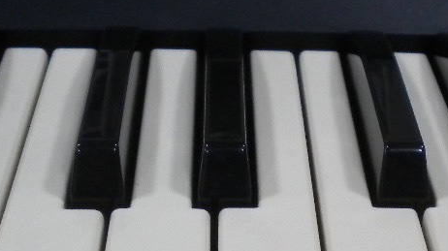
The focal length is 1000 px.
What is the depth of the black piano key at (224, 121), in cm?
26.0
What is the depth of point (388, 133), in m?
0.259
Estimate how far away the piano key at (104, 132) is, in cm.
25.7
